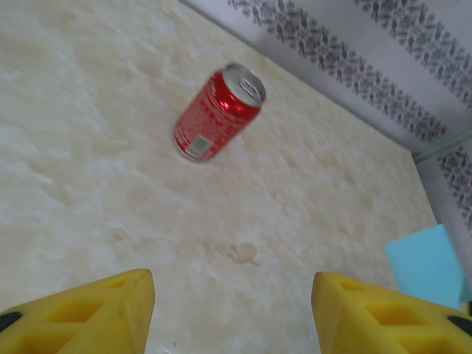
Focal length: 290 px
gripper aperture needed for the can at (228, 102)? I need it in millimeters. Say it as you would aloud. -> Fifty-eight millimetres.
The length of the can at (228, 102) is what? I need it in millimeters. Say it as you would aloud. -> One hundred twenty-three millimetres.
